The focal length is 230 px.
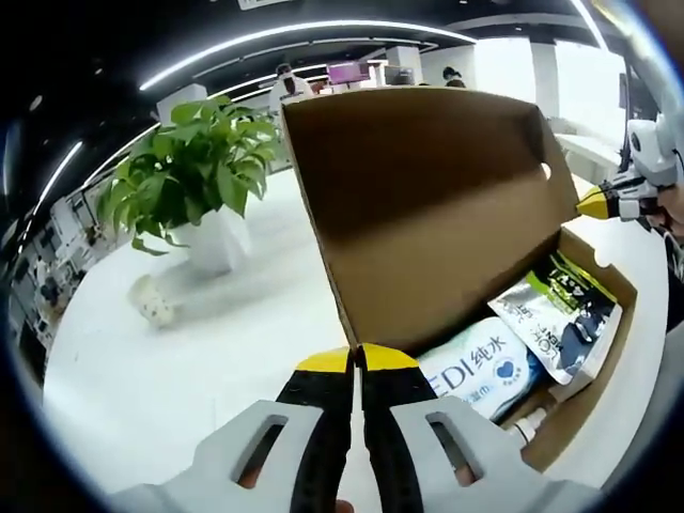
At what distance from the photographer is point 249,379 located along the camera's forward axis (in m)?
0.214

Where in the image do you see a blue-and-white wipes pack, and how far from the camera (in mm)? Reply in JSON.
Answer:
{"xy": [482, 369], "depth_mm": 133}

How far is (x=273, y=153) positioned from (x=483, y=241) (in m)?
0.385

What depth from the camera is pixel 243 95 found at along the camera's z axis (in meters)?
4.621

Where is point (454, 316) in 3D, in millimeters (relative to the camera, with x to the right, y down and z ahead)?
(88, 59, 172)

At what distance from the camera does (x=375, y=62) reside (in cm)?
520.4

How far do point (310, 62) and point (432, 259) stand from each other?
6.838 metres

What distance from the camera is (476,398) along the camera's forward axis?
4.61 inches

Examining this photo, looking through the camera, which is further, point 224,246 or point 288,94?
point 288,94

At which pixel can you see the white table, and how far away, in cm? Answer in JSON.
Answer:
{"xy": [203, 363], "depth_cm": 23.1}

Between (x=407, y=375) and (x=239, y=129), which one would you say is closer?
(x=407, y=375)

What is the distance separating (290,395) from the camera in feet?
0.213

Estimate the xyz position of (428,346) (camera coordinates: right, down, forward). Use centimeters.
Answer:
(6.6, 8.6, 17.4)

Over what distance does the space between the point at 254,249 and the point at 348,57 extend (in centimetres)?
706.8

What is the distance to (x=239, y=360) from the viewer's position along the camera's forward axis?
0.237 metres

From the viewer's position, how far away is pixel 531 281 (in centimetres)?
18.4

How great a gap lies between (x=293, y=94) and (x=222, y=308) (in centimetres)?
244.6

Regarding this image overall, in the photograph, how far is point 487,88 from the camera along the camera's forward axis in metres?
3.607

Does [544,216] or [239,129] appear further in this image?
[239,129]

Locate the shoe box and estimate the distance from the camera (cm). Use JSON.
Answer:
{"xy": [438, 203], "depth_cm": 19.6}
